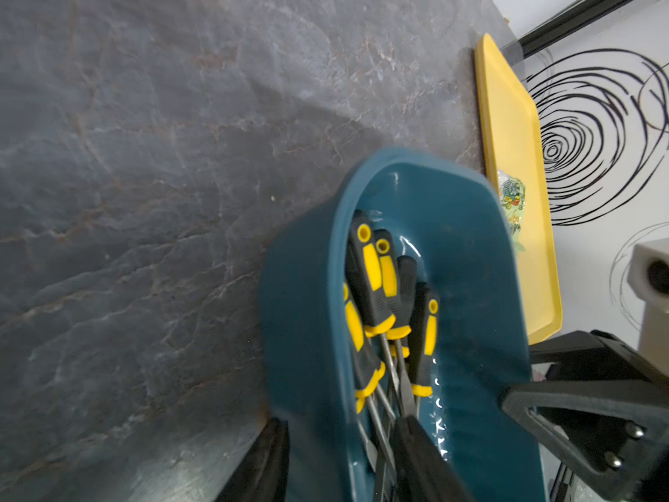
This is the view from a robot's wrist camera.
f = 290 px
Distance from the claw tips to the glossy teal storage box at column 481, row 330 is estimated at 14.1 cm.
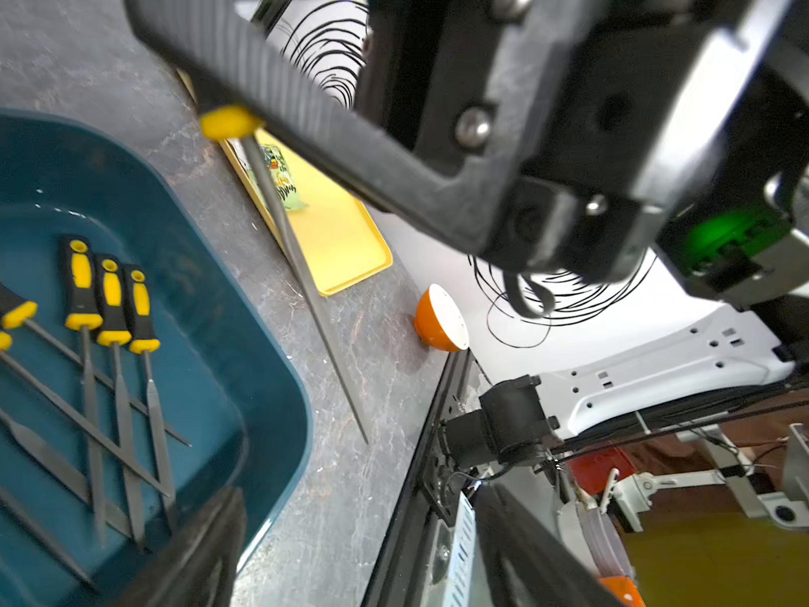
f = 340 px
Distance from the claw tips to the glossy teal storage box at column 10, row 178 is estimated at 26.2 cm.
